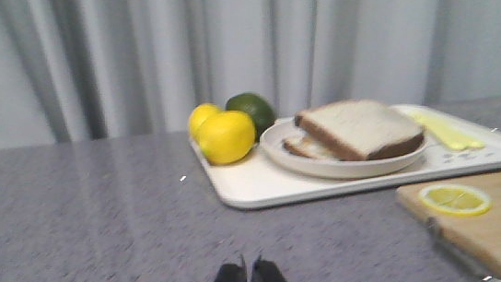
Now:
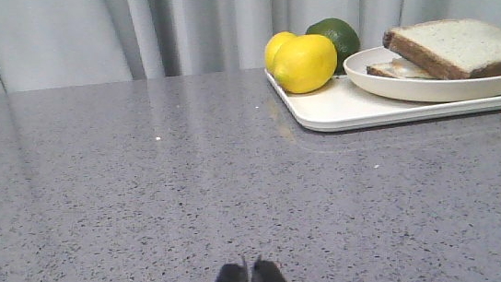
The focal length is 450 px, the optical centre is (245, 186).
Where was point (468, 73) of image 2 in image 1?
[365, 155]
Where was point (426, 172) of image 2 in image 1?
[333, 254]
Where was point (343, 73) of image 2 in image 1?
[262, 142]
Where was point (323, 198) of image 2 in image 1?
out of view
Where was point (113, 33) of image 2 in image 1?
[36, 98]
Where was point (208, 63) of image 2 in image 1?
[134, 125]
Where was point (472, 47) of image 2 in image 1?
[369, 129]
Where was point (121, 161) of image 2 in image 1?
[49, 243]
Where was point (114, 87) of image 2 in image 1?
[37, 150]
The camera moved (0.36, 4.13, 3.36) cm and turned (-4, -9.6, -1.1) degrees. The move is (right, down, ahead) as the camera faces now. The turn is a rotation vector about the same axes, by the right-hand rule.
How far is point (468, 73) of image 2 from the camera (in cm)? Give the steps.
Match in image 1: (365, 155)
Lens distortion: small
With the camera's turn undone = (365, 155) rotated by (4, 9.6, 1.1) degrees = (453, 123)
Parallax in y = 123 - 73 = 50 px
Pixels from centre = 123 - 186 = -63 px
Depth = (focal length × move down - pixels from centre × move ahead) / parallax = (450 × 4.13 - (-63) × 3.36) / 50 = (1858.5 - (-211.68)) / 50 = 2070.18 / 50 = 41.4 cm
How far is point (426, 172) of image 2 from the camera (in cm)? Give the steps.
Match in image 1: (333, 254)
Lens distortion: small
With the camera's turn undone = (333, 254) rotated by (4, 9.6, 1.1) degrees = (413, 227)
Parallax in y = 227 - 172 = 55 px
Pixels from centre = 227 - 186 = 41 px
Depth = (focal length × move down - pixels from centre × move ahead) / parallax = (450 × 4.13 - 41 × 3.36) / 55 = (1858.5 - 137.76) / 55 = 1720.74 / 55 = 31.3 cm
